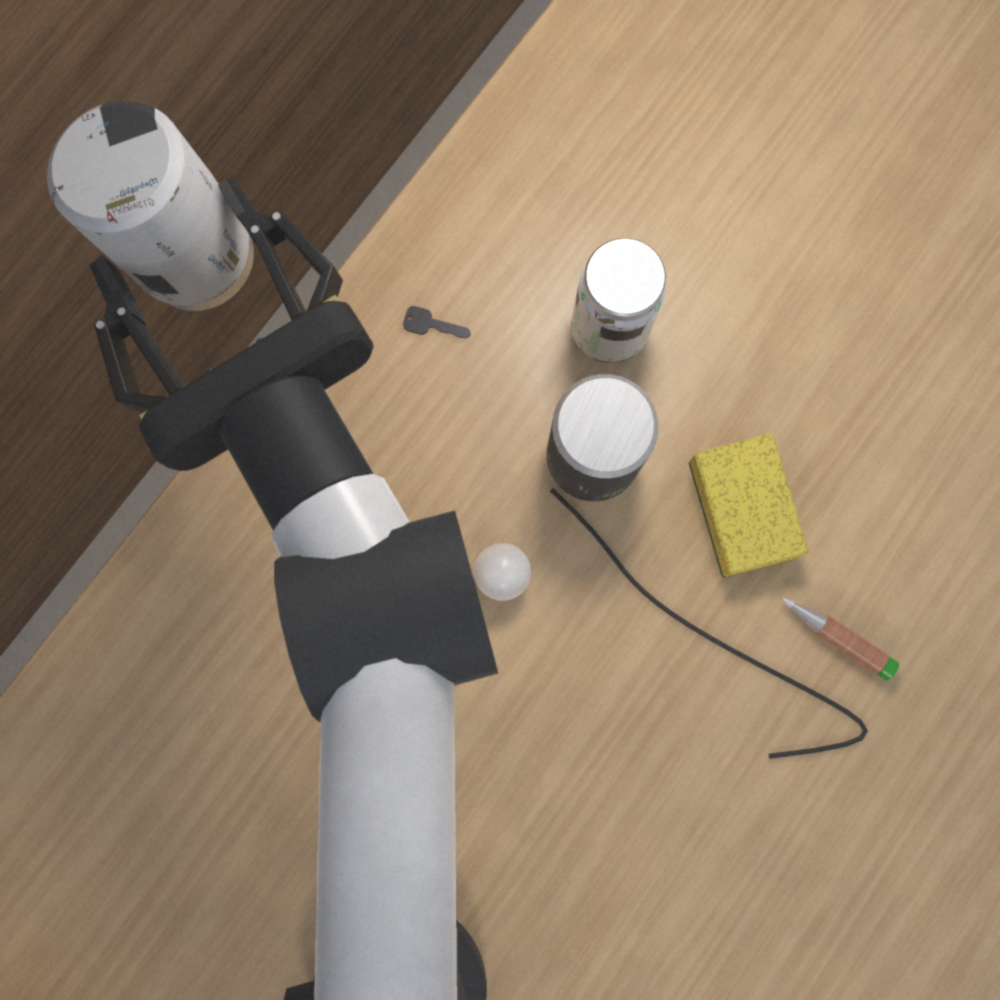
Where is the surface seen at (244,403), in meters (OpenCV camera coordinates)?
(-0.142, -0.054, 0.634)

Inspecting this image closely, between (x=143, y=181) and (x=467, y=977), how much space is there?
56.7 cm

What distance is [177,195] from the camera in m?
0.639

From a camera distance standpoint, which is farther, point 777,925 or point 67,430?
point 67,430

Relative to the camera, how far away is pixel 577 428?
78.5 centimetres

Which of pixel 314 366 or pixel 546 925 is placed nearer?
pixel 314 366

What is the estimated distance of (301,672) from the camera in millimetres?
585

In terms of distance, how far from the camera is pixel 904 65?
94.8 cm

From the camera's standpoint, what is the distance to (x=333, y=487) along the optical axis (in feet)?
2.020

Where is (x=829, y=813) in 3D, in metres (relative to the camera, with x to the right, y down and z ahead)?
(0.247, 0.235, 0.851)

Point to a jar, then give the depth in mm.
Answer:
[150,205], 631 mm

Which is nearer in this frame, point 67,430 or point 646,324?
point 646,324

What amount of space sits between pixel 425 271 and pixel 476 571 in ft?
0.826

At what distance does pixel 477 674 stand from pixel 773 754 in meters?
0.337

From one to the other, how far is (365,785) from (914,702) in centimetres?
48.1

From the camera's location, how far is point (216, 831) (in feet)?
2.782

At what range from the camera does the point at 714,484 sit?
0.857 meters

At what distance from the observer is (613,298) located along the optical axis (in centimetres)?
79.5
